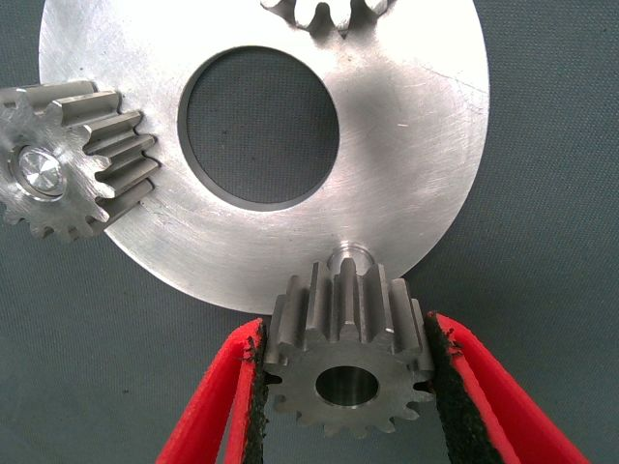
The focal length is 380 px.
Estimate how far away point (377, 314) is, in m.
0.083
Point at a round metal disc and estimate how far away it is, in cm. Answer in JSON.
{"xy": [404, 77], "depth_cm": 9.8}
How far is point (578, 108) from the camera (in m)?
0.103
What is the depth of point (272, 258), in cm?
12.7
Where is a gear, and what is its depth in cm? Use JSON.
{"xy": [346, 353], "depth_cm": 8.3}
